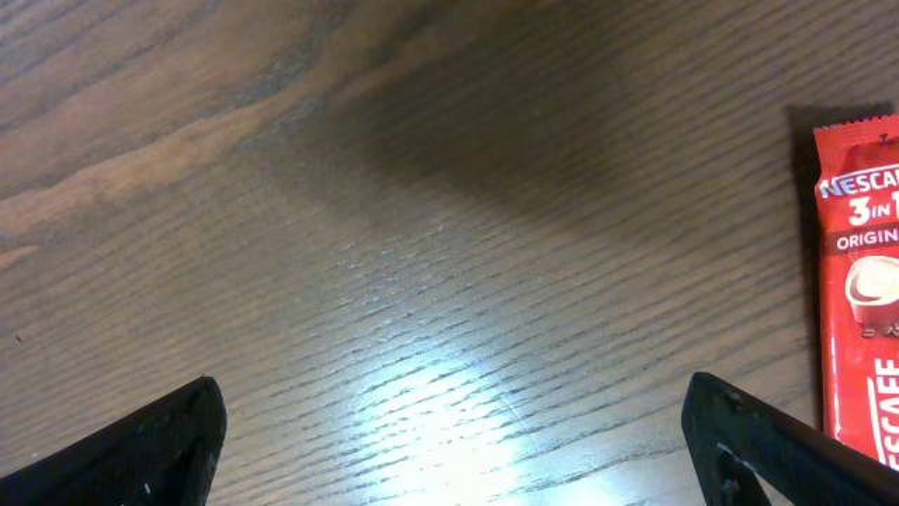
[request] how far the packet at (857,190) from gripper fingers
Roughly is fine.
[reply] Roughly 15 cm
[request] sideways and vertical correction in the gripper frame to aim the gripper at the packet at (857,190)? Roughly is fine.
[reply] 13 cm to the right, 3 cm up
